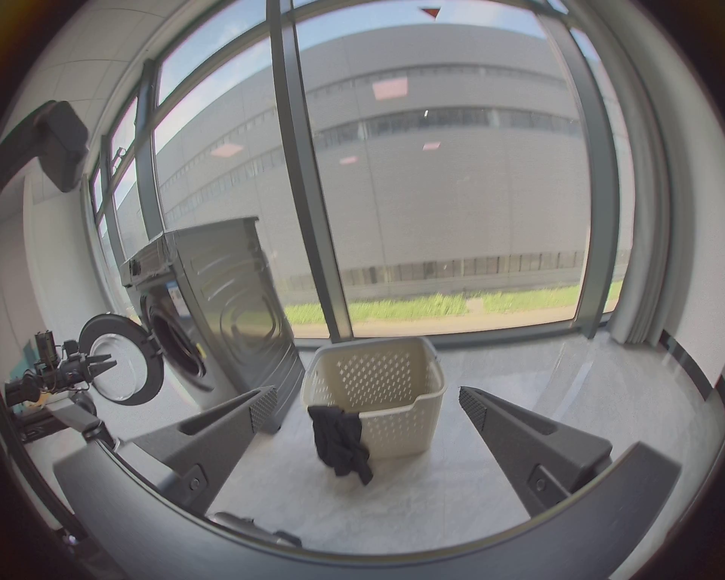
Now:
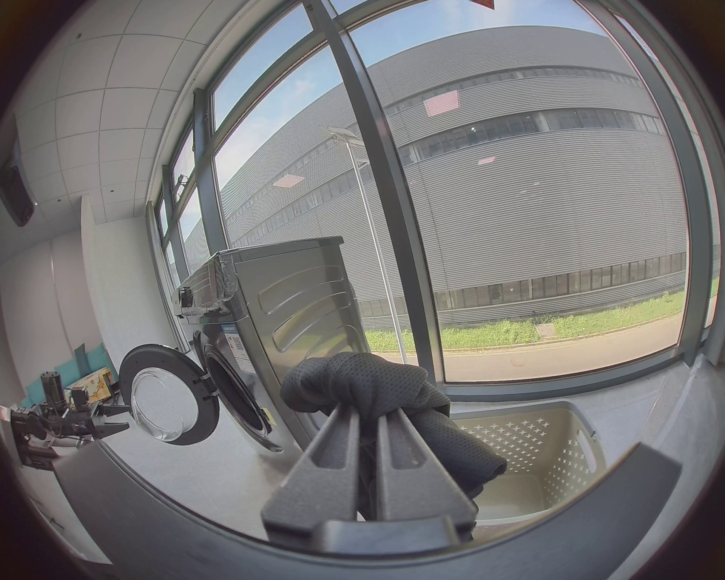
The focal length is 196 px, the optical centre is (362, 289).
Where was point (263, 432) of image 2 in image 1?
[199, 375]
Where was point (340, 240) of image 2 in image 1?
[256, 220]
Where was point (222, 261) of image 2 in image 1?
[166, 238]
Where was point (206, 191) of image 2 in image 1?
[143, 163]
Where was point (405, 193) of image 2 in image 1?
[313, 179]
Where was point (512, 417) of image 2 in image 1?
[379, 349]
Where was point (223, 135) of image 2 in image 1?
[165, 110]
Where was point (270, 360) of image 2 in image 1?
[200, 305]
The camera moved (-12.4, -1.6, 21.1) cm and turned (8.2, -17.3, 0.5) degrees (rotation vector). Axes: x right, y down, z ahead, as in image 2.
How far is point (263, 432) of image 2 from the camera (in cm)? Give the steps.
Match in image 1: (199, 375)
Lens distortion: too large to triangulate
Estimated depth ~ 48.1 cm
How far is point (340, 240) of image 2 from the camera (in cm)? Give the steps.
Match in image 1: (256, 220)
Lens distortion: too large to triangulate
Estimated depth ~ 62.5 cm
